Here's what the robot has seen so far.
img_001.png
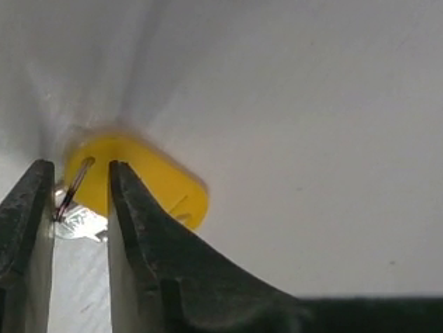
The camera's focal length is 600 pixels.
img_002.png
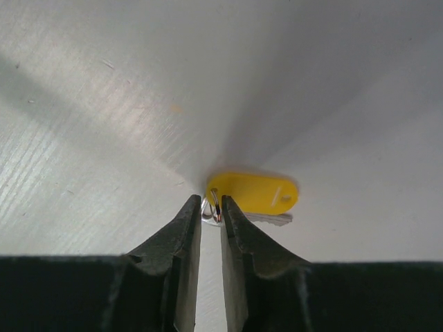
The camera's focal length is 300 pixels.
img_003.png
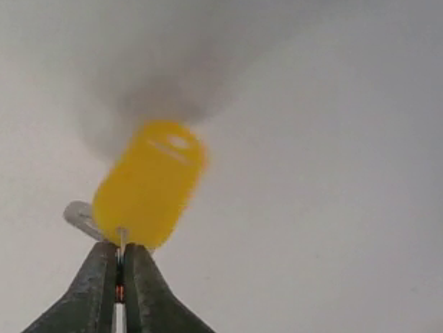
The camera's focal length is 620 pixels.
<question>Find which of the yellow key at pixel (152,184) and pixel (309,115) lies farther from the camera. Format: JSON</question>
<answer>{"answer": "pixel (309,115)"}</answer>
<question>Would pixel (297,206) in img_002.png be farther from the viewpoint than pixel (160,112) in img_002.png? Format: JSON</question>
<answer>{"answer": true}</answer>
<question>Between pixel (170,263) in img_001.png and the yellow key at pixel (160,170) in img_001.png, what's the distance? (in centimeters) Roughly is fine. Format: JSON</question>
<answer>{"answer_cm": 8}</answer>
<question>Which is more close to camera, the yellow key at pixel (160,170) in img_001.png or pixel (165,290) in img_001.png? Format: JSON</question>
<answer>{"answer": "pixel (165,290) in img_001.png"}</answer>
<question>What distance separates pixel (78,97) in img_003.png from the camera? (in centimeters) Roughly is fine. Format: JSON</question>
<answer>{"answer_cm": 17}</answer>
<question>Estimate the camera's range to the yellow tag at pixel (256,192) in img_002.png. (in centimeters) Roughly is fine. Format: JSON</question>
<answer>{"answer_cm": 16}</answer>
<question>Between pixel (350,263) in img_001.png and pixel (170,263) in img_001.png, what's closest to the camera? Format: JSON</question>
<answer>{"answer": "pixel (170,263) in img_001.png"}</answer>
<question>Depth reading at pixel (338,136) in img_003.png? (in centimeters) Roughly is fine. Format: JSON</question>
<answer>{"answer_cm": 22}</answer>
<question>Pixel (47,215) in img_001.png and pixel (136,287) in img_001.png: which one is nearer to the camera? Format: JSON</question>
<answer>{"answer": "pixel (136,287) in img_001.png"}</answer>
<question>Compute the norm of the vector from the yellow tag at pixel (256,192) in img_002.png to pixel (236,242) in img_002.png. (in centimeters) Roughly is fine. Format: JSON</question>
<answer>{"answer_cm": 7}</answer>
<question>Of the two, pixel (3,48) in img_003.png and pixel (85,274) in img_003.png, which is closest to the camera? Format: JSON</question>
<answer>{"answer": "pixel (85,274) in img_003.png"}</answer>
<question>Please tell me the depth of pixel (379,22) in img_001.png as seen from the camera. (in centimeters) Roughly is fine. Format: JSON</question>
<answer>{"answer_cm": 15}</answer>
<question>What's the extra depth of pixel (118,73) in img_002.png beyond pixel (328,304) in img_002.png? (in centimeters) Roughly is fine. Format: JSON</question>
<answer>{"answer_cm": 9}</answer>
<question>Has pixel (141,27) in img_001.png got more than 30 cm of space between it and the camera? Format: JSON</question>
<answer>{"answer": false}</answer>
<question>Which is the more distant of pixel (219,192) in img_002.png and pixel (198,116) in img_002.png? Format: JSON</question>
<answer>{"answer": "pixel (219,192) in img_002.png"}</answer>
